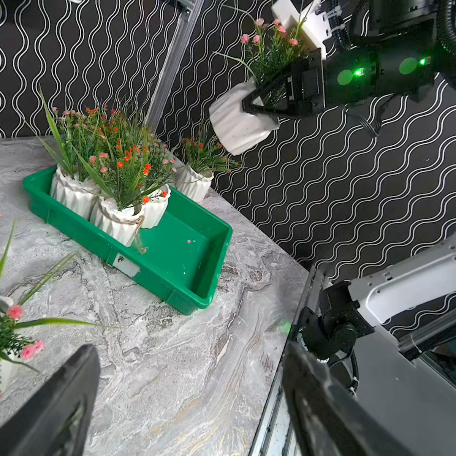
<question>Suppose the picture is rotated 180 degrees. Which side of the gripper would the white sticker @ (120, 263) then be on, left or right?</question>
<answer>right</answer>
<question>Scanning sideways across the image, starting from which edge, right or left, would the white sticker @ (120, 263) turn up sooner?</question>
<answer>left</answer>
